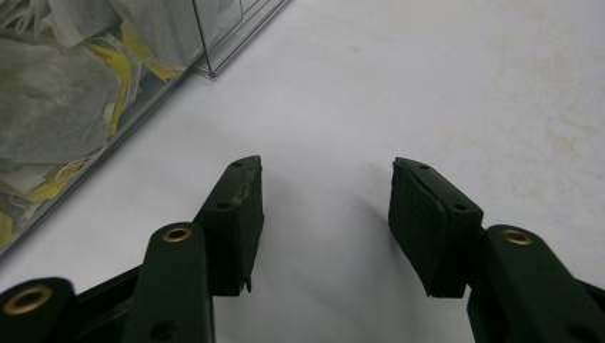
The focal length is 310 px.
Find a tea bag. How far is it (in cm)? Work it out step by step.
Pixel: (59, 86)
Endpoints: (59, 45), (59, 162)
Size in pixels = 162 - 45 = 117 px
Actual size ≈ 3.6 cm
Depth = focal length · actual size / size in pixels = 310 · 3.6 / 117 = 9.5 cm
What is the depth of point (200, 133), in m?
0.127
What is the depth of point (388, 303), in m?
0.097
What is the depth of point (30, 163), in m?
0.093
